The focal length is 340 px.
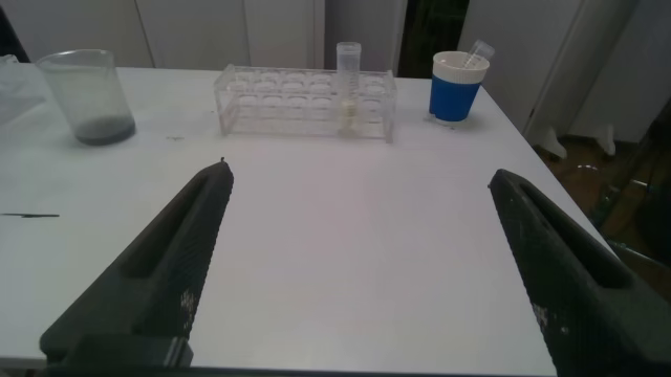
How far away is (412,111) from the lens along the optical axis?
0.550 metres

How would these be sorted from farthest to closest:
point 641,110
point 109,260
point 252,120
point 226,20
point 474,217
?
point 641,110, point 226,20, point 252,120, point 474,217, point 109,260

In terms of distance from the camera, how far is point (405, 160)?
43.9 centimetres

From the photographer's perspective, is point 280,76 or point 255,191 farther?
point 280,76

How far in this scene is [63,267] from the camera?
300 millimetres

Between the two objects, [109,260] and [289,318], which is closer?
[289,318]

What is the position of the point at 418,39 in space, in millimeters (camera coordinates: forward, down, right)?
(2717, -1229, 688)

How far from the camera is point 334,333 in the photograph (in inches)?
10.26

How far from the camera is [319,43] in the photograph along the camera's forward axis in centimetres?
107.4

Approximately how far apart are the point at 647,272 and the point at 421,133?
1.208 metres

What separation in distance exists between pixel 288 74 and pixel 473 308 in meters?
0.384

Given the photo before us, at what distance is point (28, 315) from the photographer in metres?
0.264

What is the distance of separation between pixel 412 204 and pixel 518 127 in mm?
1505

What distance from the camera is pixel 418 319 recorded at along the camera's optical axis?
0.270 meters

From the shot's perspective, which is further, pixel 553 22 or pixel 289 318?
pixel 553 22

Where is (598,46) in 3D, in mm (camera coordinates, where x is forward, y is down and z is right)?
(1485, -644, 1170)

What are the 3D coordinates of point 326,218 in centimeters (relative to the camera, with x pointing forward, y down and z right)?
(35.6, 2.7, -0.7)

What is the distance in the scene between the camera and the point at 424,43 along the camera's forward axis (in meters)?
2.721

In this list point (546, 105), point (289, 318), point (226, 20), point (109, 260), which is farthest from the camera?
point (546, 105)

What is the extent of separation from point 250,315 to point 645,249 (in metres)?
1.616

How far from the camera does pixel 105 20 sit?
1251 mm

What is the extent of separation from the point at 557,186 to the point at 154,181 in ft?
1.567

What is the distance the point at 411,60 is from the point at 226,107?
2500 mm
